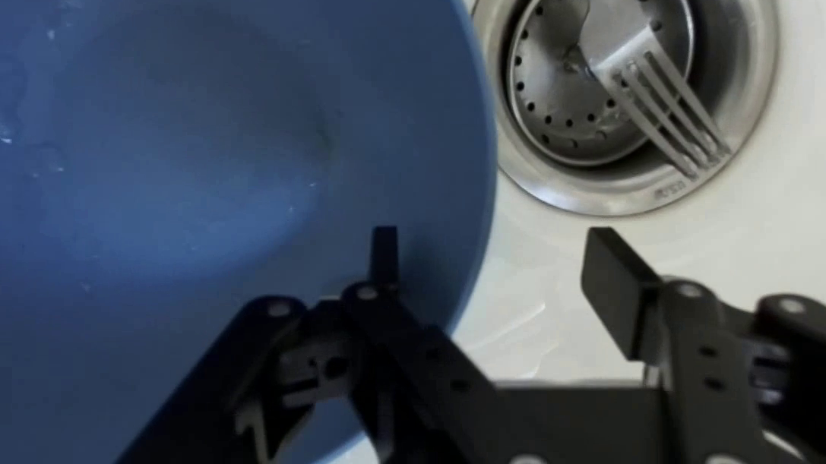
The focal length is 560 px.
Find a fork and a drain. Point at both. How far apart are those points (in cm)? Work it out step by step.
Fork: pixel (630, 64), depth ≈ 19.9 cm
Drain: pixel (580, 159), depth ≈ 21.3 cm
Gap across the image ≈ 3.6 cm
Depth gap = 21.3 - 19.9 = 1.4 cm
Total distance = √(gap across the image² + depth gap²) = √(3.6² + 1.4²) = 3.9 cm
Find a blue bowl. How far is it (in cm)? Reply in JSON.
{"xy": [194, 90], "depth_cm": 20.0}
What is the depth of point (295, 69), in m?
0.196
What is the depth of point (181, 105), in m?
0.201
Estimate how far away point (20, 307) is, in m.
0.184
